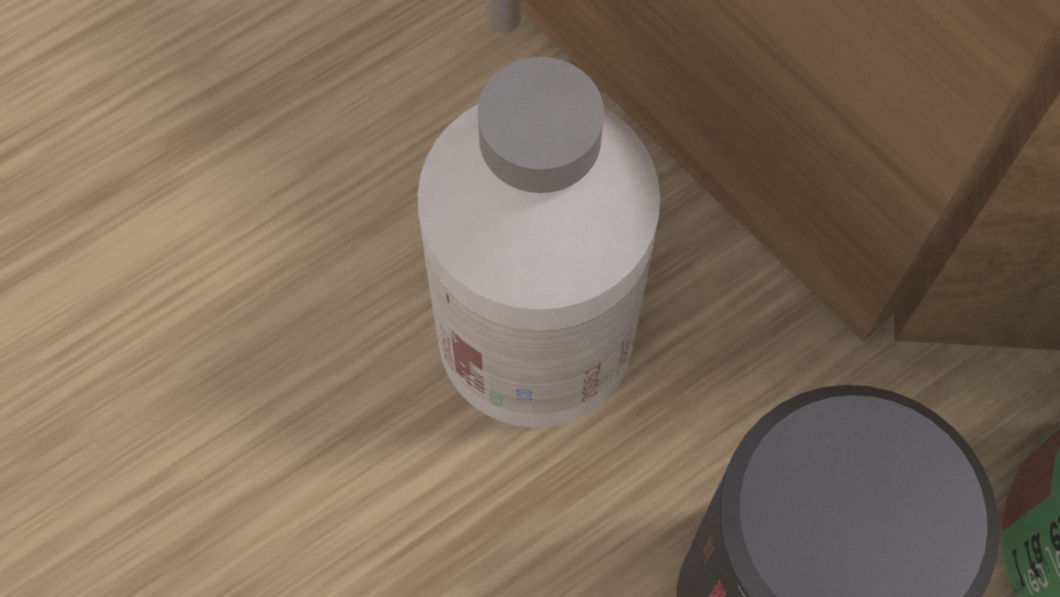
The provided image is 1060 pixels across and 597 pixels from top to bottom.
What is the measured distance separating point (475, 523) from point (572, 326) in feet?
0.327

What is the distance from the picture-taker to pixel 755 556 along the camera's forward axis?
357 mm

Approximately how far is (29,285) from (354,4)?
15.1cm

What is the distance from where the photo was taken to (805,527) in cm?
35.9

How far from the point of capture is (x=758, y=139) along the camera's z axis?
466mm

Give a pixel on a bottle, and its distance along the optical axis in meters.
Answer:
(537, 244), 0.384 meters

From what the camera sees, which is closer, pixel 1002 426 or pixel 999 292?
pixel 999 292

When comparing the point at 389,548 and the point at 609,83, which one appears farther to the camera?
the point at 609,83

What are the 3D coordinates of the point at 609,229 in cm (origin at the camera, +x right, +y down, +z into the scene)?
(2.0, -1.7, 38.9)

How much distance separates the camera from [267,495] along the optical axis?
0.486 metres

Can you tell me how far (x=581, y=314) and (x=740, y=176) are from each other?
11.2 cm

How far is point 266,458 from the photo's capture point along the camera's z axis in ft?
1.610

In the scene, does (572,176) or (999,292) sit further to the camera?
(999,292)

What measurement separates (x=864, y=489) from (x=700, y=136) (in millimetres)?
168

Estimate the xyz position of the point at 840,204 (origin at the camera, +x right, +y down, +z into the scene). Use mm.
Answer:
(91, -28, 451)

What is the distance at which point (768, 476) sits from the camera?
14.33 inches

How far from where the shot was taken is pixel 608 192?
38.5 cm

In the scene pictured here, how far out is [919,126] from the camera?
1.275ft
